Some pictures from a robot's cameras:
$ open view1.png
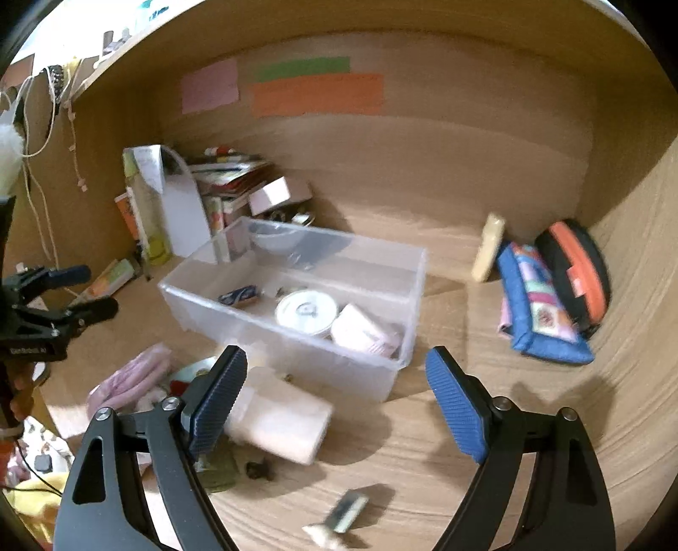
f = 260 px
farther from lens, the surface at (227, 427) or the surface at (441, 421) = The surface at (441, 421)
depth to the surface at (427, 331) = 288 millimeters
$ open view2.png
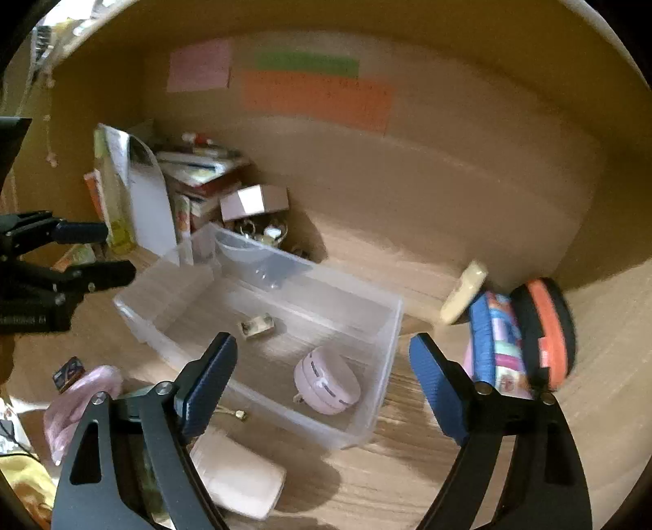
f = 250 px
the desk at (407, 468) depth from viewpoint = 181 millimeters
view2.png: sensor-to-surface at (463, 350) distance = 302 millimeters
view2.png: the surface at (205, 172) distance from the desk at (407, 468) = 411 millimeters
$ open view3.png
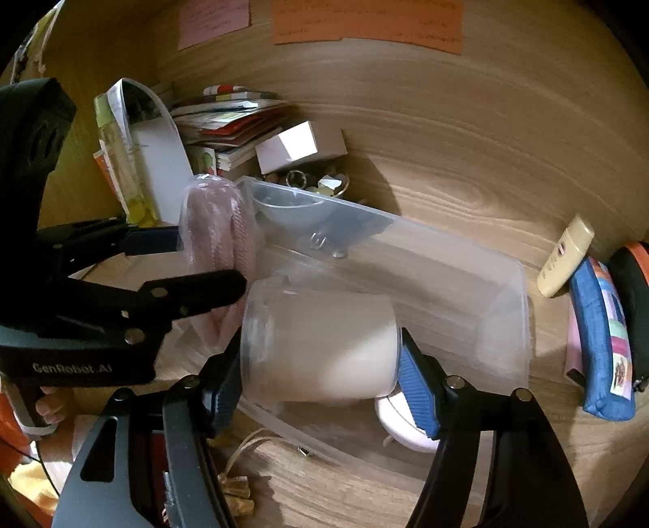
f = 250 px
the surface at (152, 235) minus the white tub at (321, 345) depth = 36 millimeters
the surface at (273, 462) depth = 129 millimeters
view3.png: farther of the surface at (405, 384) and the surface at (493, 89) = The surface at (493, 89)
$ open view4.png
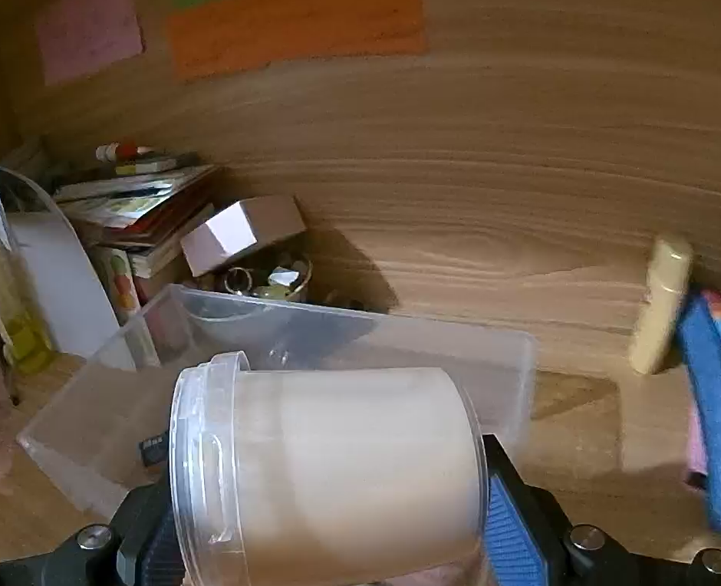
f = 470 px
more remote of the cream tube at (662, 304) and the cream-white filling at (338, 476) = The cream tube
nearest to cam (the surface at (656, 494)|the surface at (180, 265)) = The surface at (656, 494)
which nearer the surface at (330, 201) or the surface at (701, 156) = The surface at (701, 156)
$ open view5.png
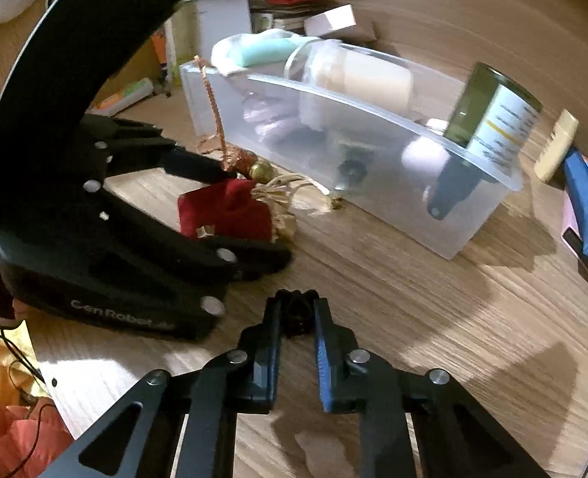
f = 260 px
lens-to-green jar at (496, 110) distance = 75 millimeters
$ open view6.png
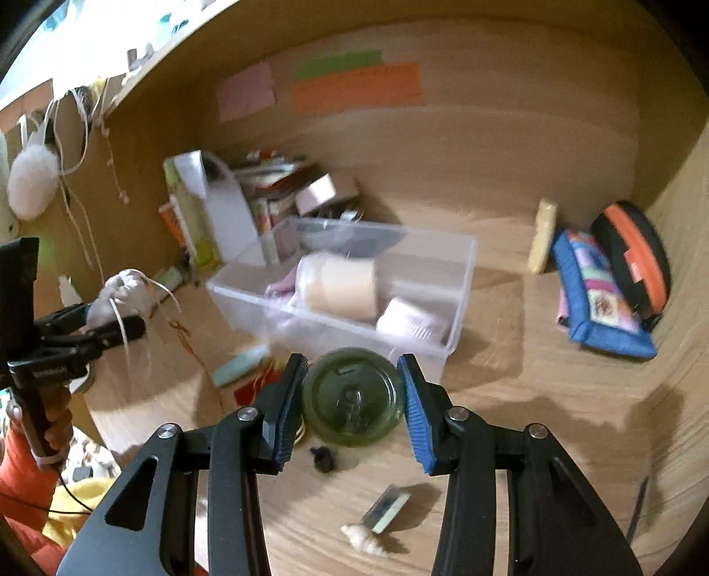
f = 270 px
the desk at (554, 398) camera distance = 188 millimeters
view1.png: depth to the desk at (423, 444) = 185 millimeters
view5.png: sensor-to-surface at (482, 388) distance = 97 millimeters
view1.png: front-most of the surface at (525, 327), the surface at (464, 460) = The surface at (464, 460)
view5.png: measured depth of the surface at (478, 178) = 98 millimeters
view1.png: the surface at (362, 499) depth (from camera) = 134 millimeters
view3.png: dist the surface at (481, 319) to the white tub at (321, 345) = 171 millimeters
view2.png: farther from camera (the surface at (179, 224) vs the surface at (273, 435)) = The surface at (179, 224)
